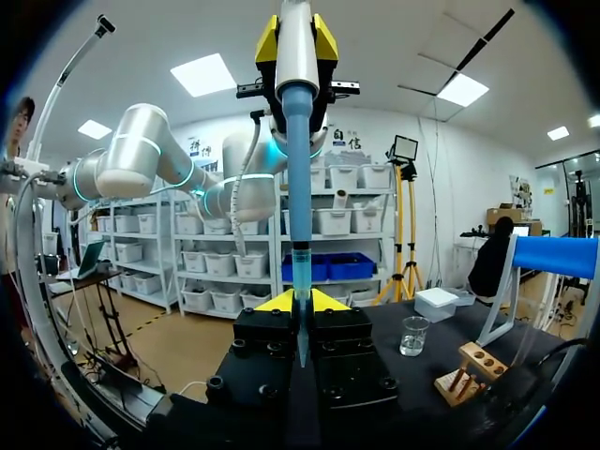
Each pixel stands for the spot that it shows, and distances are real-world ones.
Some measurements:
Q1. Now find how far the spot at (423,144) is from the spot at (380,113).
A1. 76 cm

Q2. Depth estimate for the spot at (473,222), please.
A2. 226 cm

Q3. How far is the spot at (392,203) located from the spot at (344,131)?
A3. 110 cm

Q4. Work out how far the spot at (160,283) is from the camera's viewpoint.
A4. 216 cm

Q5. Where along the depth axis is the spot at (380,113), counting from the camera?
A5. 234 cm

